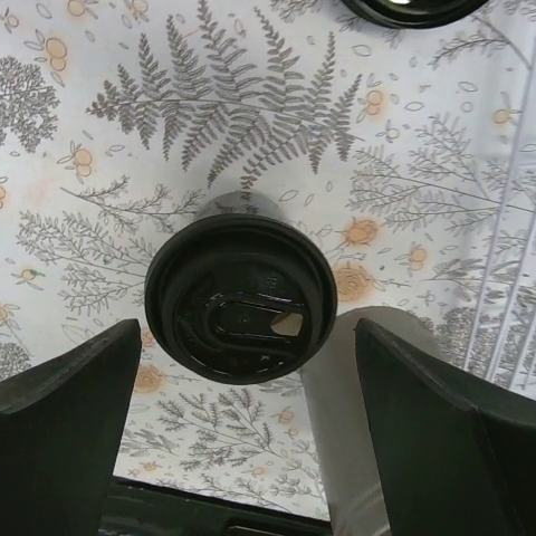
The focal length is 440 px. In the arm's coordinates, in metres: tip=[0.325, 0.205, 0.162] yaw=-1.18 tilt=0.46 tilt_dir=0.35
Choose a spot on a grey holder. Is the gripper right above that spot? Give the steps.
Grey holder: pixel (334, 448)
Spot straight below the gripper: (246, 279)
Error right in the picture: about 0.049 m
Error up in the picture: about -0.112 m
Picture right, in the arm's axes = (cos(yaw), sin(yaw)) = (cos(-1.18), sin(-1.18)) = (0.381, -0.925)
Picture up, in the arm's axes = (-sin(yaw), cos(yaw)) = (0.925, 0.381)
Move = error right * picture right + error up * picture up = 0.049 * (0.381, -0.925) + (-0.112) * (0.925, 0.381) = (-0.085, -0.088) m
Goal = tip + move = (0.325, 0.205) + (-0.085, -0.088) = (0.240, 0.117) m
Distance to move = sqrt((-0.085)^2 + (-0.088)^2) = 0.122 m
Lined up (within 0.02 m)? 0.122 >= 0.02, so no
